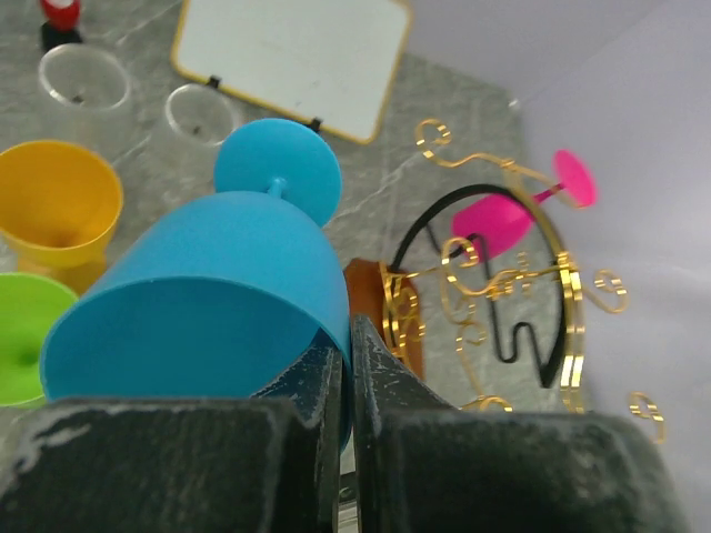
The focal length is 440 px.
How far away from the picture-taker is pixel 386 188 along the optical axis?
69.5 cm

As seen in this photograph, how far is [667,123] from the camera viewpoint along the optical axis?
75.5cm

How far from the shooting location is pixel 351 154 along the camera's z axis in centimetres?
67.7

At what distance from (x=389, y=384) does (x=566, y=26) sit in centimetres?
93.9

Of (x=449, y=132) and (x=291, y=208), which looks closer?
(x=291, y=208)

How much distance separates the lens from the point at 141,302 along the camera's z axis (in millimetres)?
153

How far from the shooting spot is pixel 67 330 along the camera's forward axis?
116 mm

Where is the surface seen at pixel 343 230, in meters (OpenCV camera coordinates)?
(-0.015, -0.056, 0.626)

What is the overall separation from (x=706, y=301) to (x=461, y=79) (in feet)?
1.98

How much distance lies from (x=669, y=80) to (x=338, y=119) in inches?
23.51

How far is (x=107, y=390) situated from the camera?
134 mm

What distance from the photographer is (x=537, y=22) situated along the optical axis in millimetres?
789

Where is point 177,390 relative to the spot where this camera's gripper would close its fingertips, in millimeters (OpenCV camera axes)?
(-65, 24, 5)

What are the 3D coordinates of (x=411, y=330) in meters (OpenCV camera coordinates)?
(0.080, 0.085, 0.612)

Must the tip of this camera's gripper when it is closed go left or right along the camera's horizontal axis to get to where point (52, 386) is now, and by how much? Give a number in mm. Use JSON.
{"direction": "left", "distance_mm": 84}

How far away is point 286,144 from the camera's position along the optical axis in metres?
0.24

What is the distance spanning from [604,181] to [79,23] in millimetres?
891

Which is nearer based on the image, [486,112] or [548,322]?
[548,322]

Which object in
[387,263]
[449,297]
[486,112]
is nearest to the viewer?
[387,263]

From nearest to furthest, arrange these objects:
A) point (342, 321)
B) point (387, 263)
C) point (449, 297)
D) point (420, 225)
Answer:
point (342, 321) < point (420, 225) < point (387, 263) < point (449, 297)

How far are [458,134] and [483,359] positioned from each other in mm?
427

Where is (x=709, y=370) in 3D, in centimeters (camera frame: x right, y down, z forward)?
(57.4, 16.3, 69.5)

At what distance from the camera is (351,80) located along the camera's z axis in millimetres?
630

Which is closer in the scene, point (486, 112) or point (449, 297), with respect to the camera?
point (449, 297)

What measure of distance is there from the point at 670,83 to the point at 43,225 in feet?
3.11

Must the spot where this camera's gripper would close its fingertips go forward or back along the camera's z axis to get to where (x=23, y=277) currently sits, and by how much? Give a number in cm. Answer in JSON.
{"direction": "forward", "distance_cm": 12.7}

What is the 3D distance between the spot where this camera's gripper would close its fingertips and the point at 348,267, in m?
0.45
